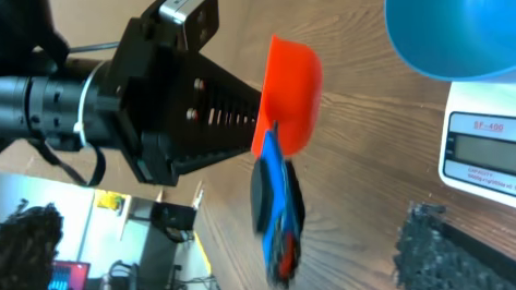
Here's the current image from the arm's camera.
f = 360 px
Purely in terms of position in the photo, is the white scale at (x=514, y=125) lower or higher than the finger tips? higher
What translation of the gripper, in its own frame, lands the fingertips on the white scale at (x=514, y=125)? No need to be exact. right 0.20 m, down 0.05 m, forward 0.15 m
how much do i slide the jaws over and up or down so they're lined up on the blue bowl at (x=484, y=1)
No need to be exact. right 0.20 m, up 0.02 m
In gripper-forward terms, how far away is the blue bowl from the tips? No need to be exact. 0.21 m
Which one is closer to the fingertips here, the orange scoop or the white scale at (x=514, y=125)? the orange scoop
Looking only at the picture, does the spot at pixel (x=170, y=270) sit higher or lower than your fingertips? lower
